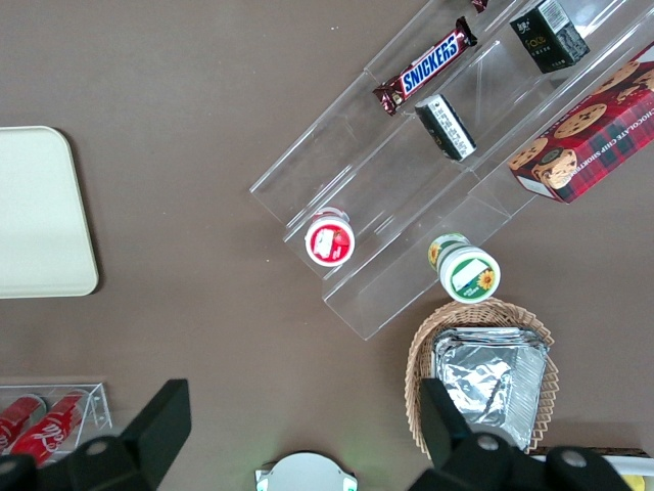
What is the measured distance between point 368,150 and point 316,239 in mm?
203

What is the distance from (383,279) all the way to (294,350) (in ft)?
0.701

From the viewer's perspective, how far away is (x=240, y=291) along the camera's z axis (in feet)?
2.038

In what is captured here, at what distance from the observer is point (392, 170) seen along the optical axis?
572 millimetres

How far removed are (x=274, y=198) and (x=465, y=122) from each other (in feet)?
0.928

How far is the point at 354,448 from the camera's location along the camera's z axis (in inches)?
27.53

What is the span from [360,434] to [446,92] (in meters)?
0.555

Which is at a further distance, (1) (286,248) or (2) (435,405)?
(1) (286,248)

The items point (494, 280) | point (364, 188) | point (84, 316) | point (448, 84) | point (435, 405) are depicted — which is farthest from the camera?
point (84, 316)

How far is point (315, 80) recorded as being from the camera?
0.540 meters

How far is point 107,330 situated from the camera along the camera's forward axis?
2.113 ft

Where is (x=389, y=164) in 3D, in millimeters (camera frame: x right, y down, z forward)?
(79, -110, 569)

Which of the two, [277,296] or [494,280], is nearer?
[494,280]

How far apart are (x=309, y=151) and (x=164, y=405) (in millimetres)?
475

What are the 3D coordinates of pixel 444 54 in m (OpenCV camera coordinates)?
(0.126, -0.214, 0.465)

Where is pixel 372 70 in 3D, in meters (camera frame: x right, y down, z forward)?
(0.051, -0.226, 0.533)

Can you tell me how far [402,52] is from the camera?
1.735 feet

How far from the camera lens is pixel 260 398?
26.54 inches

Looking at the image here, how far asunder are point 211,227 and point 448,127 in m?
0.361

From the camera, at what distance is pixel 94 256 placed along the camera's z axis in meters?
0.606

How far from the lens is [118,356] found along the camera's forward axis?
2.157 feet

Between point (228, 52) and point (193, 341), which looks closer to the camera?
point (228, 52)

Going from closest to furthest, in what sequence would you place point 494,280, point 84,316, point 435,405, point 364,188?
point 435,405, point 494,280, point 364,188, point 84,316
